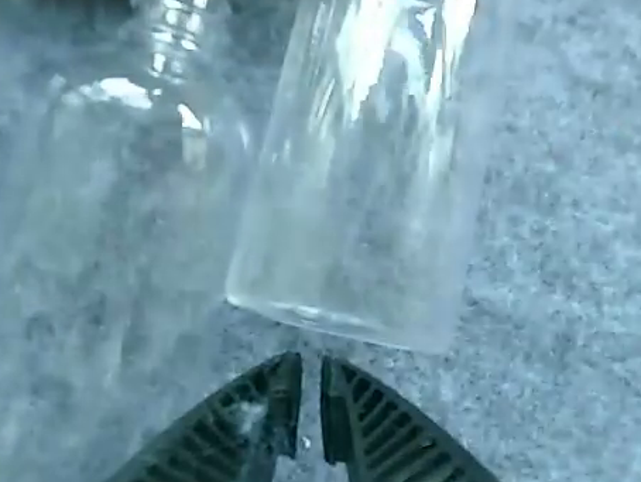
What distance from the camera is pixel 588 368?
13.4cm

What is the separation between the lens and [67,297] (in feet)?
0.45

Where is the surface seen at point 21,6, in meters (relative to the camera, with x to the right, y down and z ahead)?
(-0.065, -0.051, 0.145)

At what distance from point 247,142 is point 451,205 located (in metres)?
0.05

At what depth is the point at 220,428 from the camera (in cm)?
10.2

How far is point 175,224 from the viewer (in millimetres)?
138

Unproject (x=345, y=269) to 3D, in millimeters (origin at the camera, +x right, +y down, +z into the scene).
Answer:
(5, 6, 137)

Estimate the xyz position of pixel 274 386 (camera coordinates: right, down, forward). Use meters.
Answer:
(-0.008, 0.025, 0.110)

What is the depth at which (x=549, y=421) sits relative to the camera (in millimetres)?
132

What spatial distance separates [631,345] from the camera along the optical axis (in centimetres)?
13.5

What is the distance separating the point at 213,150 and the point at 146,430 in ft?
0.20

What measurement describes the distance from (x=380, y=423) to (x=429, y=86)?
0.08 m

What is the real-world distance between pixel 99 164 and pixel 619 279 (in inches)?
4.55

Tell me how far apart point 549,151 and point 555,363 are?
0.05m

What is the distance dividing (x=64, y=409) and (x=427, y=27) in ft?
0.37

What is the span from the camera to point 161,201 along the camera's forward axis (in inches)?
5.46

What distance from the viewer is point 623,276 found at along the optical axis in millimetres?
137

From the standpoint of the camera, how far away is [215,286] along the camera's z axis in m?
0.14
